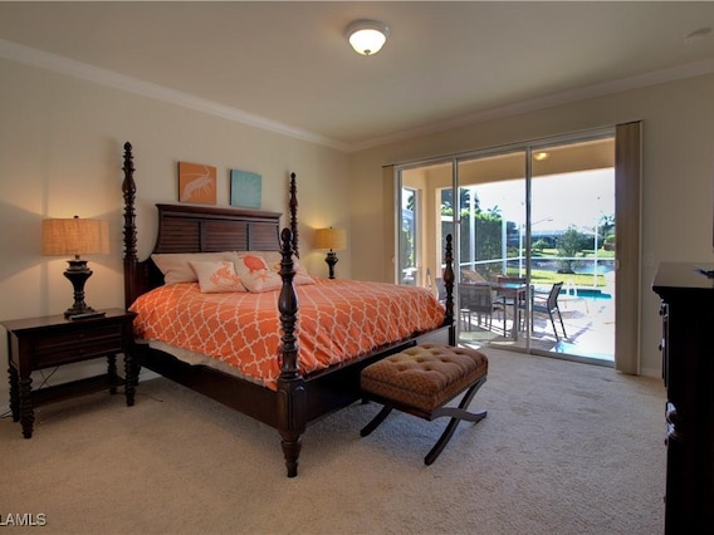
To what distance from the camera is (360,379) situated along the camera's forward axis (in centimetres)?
245

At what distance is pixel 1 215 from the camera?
2.86 metres

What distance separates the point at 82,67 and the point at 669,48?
4695mm

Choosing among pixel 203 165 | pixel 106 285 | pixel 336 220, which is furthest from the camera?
pixel 336 220

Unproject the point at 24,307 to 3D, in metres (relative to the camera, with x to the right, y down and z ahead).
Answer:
(-2.56, 0.31, 2.97)

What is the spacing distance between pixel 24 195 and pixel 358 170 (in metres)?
3.88

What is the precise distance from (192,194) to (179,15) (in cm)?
178

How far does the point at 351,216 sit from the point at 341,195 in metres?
0.36

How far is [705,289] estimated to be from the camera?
104cm

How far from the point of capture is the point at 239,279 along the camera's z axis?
3.50 meters

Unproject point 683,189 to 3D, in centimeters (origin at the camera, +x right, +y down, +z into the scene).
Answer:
(290, -70, 335)

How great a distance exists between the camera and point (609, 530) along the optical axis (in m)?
1.64

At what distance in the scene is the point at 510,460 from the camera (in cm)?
218

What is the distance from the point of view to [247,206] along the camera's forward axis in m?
4.44

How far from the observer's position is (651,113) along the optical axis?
11.3 ft

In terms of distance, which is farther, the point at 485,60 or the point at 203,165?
the point at 203,165

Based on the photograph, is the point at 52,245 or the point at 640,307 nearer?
the point at 52,245

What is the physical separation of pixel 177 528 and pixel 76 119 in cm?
320

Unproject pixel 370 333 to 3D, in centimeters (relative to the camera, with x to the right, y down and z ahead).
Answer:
(9, 46, 264)

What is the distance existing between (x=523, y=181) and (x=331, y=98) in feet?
7.66

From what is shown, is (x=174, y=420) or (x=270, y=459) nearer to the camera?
(x=270, y=459)

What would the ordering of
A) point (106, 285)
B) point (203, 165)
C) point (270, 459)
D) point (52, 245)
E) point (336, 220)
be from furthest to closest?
point (336, 220) → point (203, 165) → point (106, 285) → point (52, 245) → point (270, 459)

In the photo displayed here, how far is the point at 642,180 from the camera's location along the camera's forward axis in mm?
3508
